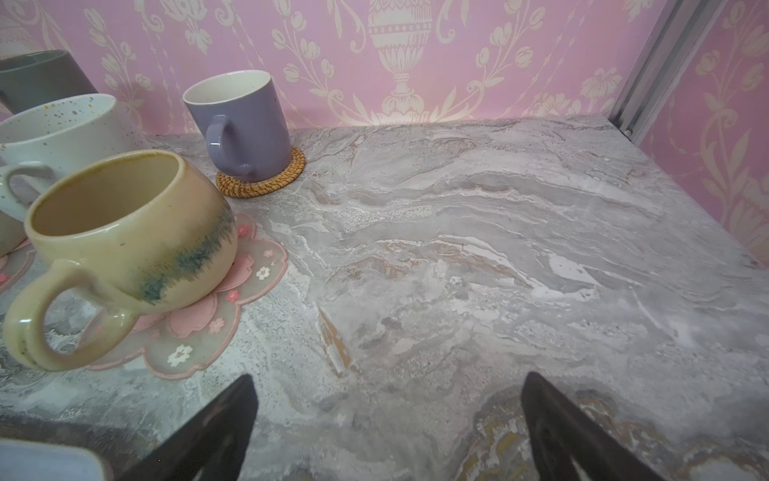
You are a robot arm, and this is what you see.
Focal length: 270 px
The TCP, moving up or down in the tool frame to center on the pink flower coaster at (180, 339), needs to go 6.4cm down.
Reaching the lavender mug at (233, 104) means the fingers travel 13.9cm left, 7.5cm up and 21.5cm forward.
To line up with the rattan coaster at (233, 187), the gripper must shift left.
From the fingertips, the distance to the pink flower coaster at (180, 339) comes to 18.1cm.
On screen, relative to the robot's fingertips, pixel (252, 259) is higher.
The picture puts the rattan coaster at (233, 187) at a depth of 31.1cm.
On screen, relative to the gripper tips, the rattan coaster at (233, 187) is higher.
